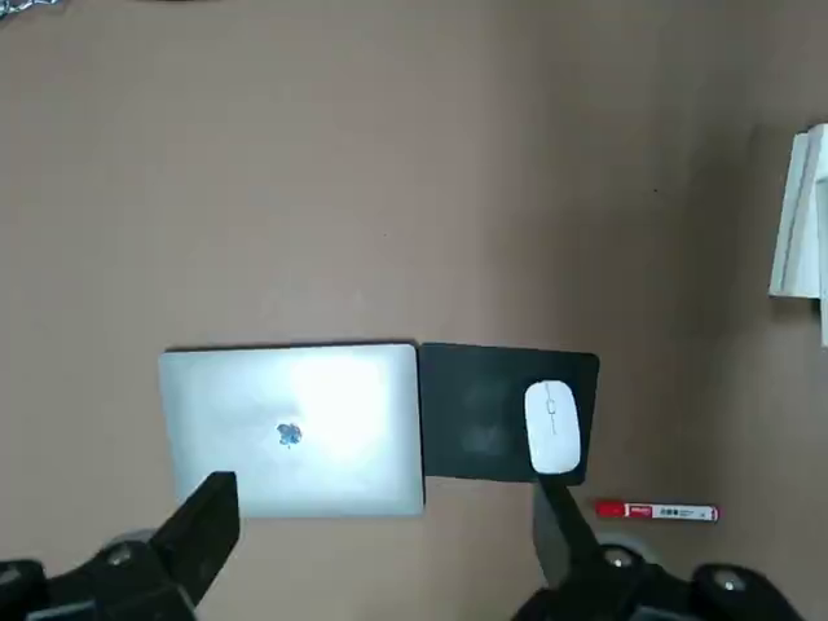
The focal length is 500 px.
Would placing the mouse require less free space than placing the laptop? Yes
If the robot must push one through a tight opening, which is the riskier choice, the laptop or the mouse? The laptop
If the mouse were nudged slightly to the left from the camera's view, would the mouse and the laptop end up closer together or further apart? Closer together
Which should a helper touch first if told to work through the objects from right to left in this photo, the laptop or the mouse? The mouse
